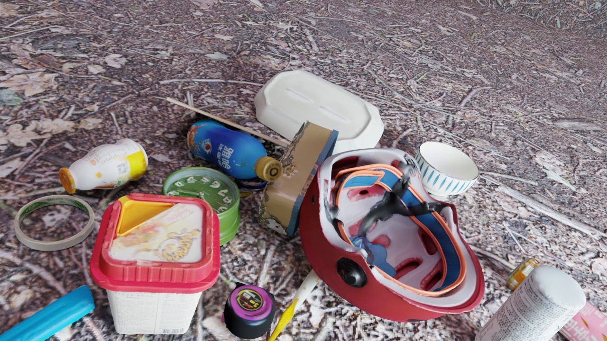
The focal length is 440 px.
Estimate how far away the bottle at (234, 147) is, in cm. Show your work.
Endpoints: (191, 126), (279, 177)
Actual size ≈ 14.9 cm
Size in the image = sqrt((279 - 191)^2 + (177 - 126)^2) = 102 px
Depth = focal length * actual size / size in the image = 440 * 14.9 / 102 = 64.3 cm
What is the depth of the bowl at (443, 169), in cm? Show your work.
Endpoints: (419, 169), (478, 169)
Actual size ≈ 11.0 cm
Size in the image = 478 - 419 = 59 px
Depth = focal length * actual size / size in the image = 440 * 11.0 / 59 = 82.0 cm
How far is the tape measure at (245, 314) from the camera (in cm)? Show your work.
Endpoints: (249, 284), (249, 339)
Actual size ≈ 6.1 cm
Size in the image = 339 - 284 = 55 px
Depth = focal length * actual size / size in the image = 440 * 6.1 / 55 = 48.8 cm
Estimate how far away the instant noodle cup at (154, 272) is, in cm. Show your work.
Endpoints: (154, 194), (154, 334)
Actual size ≈ 14.5 cm
Size in the image = 334 - 194 = 140 px
Depth = focal length * actual size / size in the image = 440 * 14.5 / 140 = 45.6 cm
